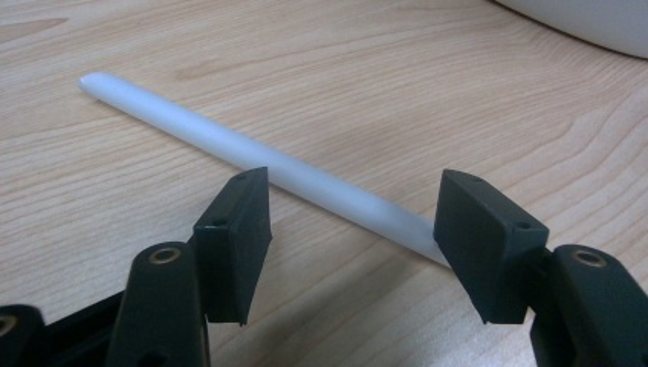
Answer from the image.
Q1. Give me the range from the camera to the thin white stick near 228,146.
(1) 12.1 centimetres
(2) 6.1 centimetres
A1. 1

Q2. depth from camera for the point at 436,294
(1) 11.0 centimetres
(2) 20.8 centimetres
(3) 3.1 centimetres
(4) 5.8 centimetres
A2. 1

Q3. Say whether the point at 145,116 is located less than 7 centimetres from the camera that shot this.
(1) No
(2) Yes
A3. 1

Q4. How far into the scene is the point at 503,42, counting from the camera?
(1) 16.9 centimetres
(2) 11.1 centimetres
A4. 1

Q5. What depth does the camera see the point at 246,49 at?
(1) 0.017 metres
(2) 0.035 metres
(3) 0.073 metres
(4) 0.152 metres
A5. 4

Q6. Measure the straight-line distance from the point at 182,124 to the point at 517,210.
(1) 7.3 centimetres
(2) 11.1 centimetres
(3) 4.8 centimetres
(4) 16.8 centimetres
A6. 2

